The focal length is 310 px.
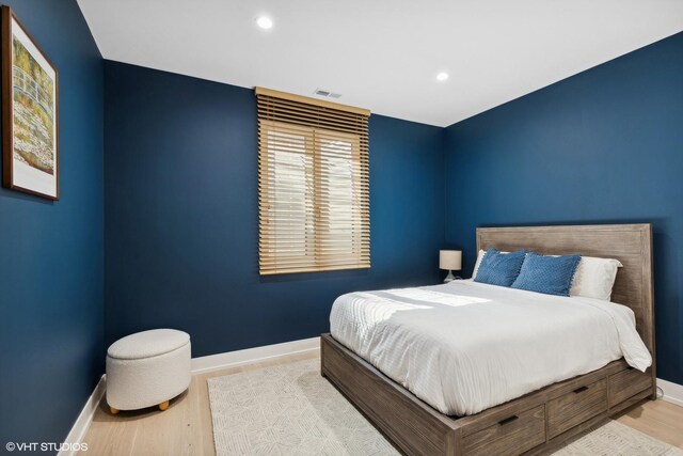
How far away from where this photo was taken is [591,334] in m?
2.08

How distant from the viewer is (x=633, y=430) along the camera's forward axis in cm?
204

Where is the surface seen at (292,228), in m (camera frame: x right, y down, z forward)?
(-0.54, 0.00, 3.46)

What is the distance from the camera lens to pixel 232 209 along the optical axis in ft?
10.5

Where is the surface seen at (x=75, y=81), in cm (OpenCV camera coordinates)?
(-174, -96, 203)

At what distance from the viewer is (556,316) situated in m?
2.02

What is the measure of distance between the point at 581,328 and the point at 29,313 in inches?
119

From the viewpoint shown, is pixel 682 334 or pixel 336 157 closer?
pixel 682 334

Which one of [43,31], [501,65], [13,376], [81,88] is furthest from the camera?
[501,65]

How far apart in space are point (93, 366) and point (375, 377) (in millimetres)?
2132

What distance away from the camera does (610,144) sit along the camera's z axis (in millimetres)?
2795

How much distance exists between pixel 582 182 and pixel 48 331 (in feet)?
13.7

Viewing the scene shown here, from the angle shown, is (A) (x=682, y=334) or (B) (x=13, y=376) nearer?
(B) (x=13, y=376)

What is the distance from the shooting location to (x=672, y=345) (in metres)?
2.44

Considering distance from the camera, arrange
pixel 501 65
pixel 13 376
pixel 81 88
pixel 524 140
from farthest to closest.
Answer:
pixel 524 140 > pixel 501 65 > pixel 81 88 > pixel 13 376

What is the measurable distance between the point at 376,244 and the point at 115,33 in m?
3.22

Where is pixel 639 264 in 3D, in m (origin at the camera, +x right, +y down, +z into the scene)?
(2.40, 0.29, 2.50)

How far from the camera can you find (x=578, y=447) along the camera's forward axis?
1885mm

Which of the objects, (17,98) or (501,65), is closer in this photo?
(17,98)

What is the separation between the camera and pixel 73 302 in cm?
194

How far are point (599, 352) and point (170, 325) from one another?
3.45 m

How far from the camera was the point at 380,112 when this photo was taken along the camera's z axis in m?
4.04

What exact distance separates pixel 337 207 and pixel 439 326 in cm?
219
